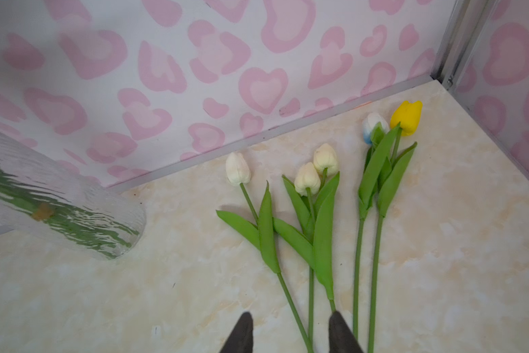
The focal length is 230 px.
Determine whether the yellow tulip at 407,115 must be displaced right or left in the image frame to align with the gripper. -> left
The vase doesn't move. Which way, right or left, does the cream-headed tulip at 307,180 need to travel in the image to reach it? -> left
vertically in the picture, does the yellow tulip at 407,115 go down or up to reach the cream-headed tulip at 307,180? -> down
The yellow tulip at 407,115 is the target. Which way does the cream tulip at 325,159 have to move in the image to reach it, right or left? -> right
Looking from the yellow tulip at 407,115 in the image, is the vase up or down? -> down
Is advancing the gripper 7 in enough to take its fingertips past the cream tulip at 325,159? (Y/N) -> N.
